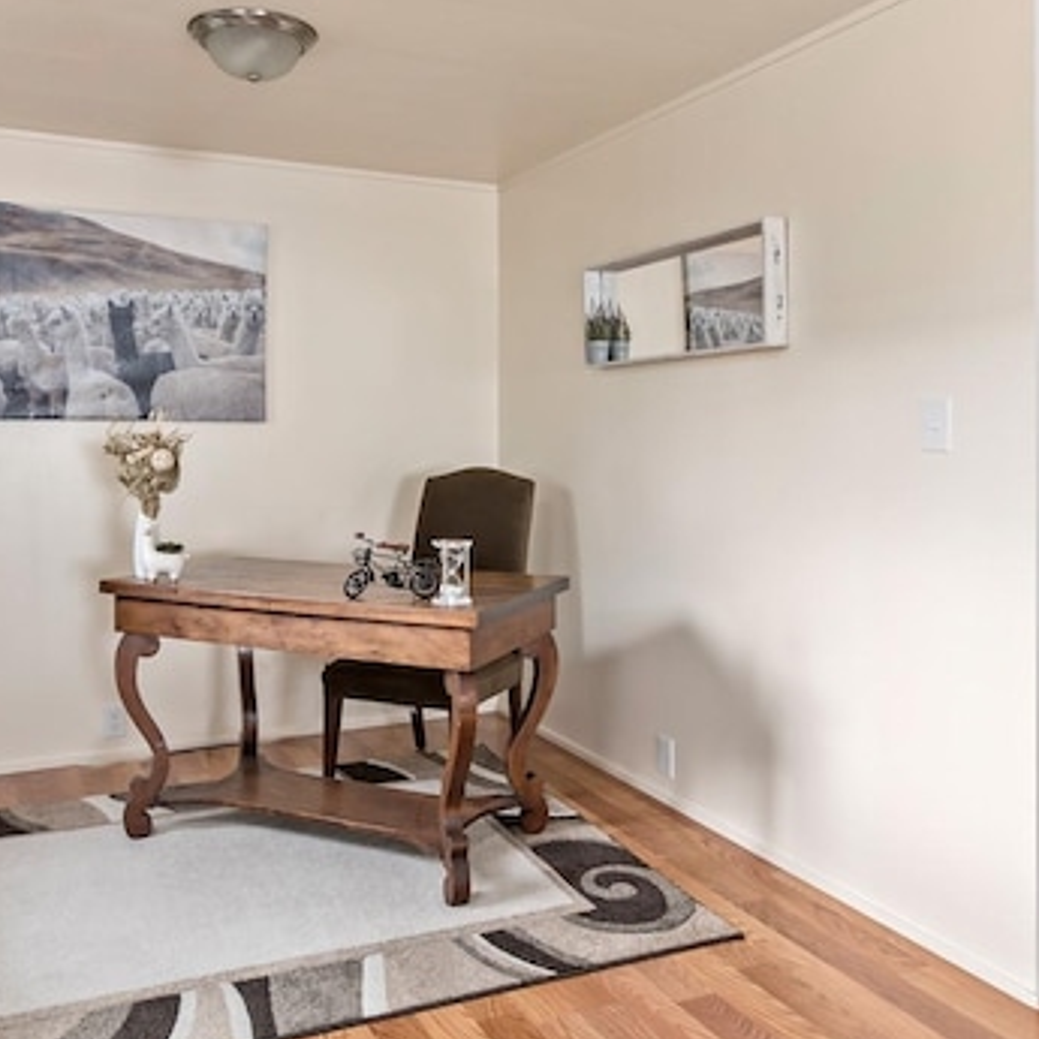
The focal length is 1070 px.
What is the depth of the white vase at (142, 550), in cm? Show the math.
Endpoints: (144, 512), (141, 580)
True size ~ 20.3 cm
Size in pixels = sqrt((144 - 141)**2 + (580 - 512)**2) = 68 px
Distance = focal length * true size / size in pixels = 1070 * 20.3 / 68 = 319.4 cm
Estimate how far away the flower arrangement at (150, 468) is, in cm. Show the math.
Endpoints: (151, 417), (151, 519)
True size ~ 30.8 cm
Size in pixels = 519 - 417 = 102 px
Distance = focal length * true size / size in pixels = 1070 * 30.8 / 102 = 323.1 cm
